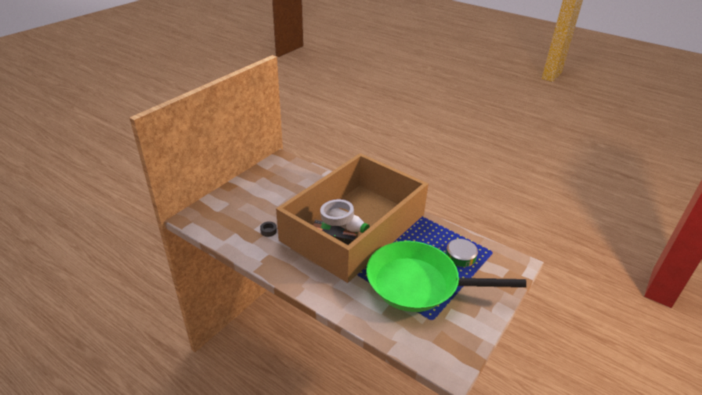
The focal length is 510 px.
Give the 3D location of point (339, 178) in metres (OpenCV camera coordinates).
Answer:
(-0.035, -0.060, 1.585)

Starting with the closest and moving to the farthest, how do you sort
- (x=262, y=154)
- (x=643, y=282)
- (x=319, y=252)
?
(x=319, y=252), (x=262, y=154), (x=643, y=282)

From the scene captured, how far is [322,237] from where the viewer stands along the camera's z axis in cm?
132.8

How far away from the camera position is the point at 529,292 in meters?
2.199

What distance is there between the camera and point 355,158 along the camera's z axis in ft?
5.311

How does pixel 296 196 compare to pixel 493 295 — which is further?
pixel 296 196

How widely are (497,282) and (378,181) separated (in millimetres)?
521

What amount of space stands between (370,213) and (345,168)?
0.161m

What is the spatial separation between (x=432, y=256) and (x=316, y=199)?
0.384 m

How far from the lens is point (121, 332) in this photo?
1.979 meters

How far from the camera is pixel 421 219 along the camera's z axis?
1574 mm

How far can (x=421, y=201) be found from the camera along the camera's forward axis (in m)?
1.533

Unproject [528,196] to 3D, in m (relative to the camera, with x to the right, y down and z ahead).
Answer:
(0.964, -0.006, 2.757)

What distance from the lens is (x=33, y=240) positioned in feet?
7.815

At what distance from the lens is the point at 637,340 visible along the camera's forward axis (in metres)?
2.012

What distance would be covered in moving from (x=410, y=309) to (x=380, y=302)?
3.36 inches

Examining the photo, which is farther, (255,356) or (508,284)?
(255,356)
